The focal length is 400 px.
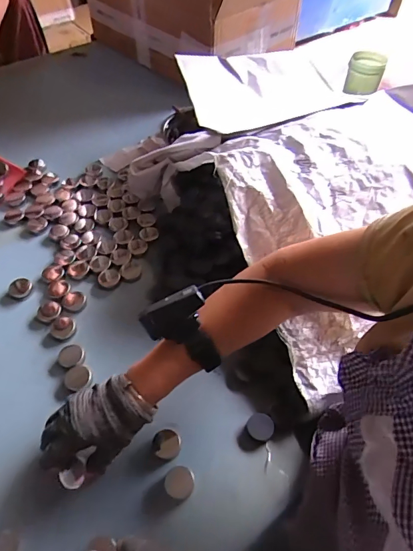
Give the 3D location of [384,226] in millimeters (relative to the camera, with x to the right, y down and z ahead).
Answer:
(154, -42, 351)

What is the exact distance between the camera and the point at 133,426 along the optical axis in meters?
0.440

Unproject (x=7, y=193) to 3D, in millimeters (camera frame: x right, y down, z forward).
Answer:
(-384, -158, 783)

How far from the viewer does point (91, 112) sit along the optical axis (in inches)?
48.05

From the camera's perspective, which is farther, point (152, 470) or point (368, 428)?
point (152, 470)

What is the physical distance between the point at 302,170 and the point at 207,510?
1.531 feet

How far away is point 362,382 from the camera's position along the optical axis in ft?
1.117

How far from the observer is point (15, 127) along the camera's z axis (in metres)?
1.121

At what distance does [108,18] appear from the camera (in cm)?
110.8

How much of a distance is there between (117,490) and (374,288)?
1.160 ft

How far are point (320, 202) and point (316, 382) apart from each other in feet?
0.814

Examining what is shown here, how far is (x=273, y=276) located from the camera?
44.6 centimetres

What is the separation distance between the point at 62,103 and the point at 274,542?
1.212m

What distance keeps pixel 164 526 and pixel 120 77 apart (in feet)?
3.590

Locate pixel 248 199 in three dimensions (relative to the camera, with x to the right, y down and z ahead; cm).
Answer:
(5.8, -10.5, 56.1)

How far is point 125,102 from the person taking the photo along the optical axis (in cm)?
119.2

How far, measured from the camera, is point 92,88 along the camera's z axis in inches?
45.94

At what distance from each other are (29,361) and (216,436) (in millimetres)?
277

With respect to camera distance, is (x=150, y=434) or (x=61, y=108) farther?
(x=61, y=108)

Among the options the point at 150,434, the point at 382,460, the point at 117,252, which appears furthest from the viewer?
the point at 117,252

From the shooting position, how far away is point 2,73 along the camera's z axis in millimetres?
1109

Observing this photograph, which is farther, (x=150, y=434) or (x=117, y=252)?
(x=117, y=252)

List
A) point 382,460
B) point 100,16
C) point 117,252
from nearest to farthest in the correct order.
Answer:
point 382,460, point 117,252, point 100,16
